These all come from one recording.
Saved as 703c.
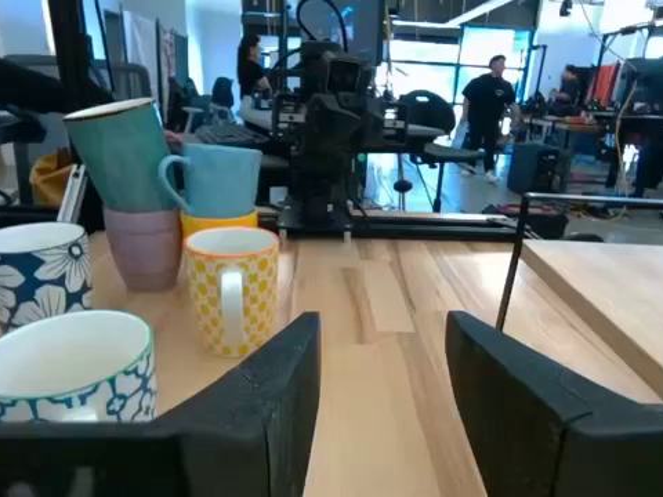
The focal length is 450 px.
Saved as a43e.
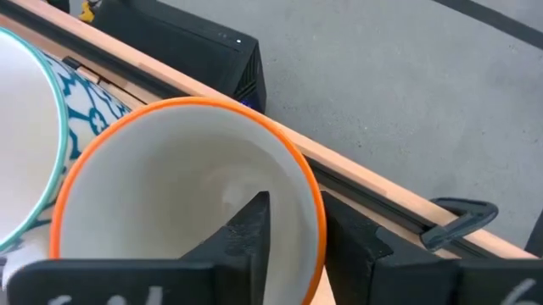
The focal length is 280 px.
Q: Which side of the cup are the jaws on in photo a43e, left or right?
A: right
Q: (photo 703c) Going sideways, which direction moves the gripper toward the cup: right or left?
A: left
